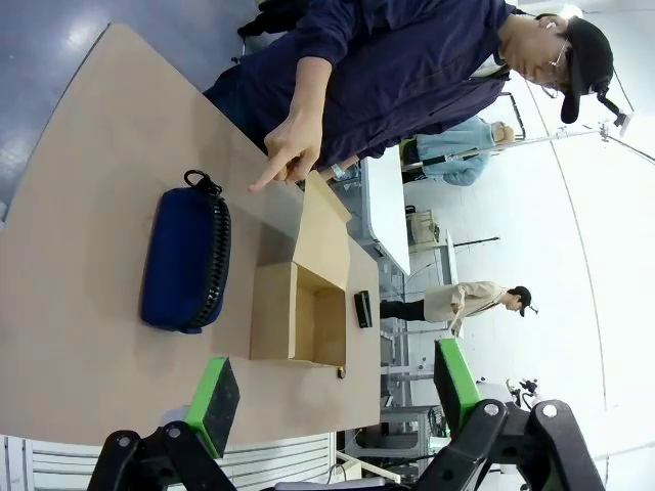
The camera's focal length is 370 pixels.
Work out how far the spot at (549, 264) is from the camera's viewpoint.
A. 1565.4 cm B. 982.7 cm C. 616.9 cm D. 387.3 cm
D
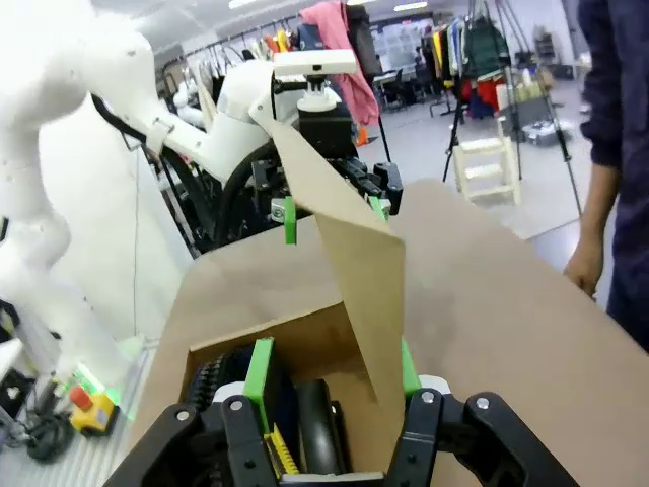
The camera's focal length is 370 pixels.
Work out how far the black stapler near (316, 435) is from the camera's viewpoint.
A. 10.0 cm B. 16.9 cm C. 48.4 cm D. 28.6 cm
D
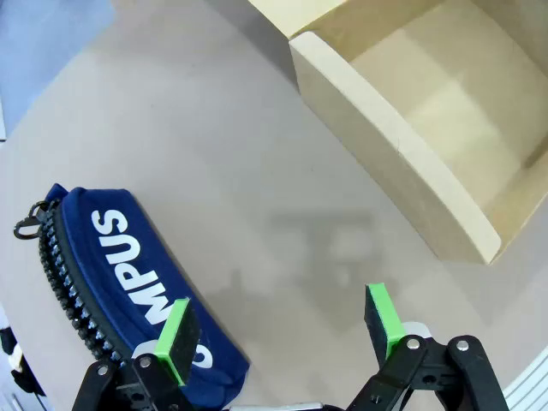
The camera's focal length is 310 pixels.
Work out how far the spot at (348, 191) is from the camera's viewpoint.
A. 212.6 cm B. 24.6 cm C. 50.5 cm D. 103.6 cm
B
